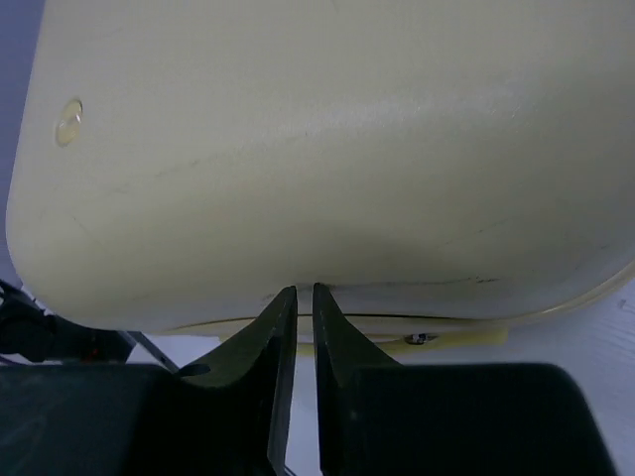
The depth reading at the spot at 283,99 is 4.9 in.
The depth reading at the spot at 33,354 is 18.3 in.
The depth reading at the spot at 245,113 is 5.2 in.
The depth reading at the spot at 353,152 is 4.5 in.
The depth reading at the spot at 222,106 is 5.4 in.
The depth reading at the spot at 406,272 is 5.4 in.
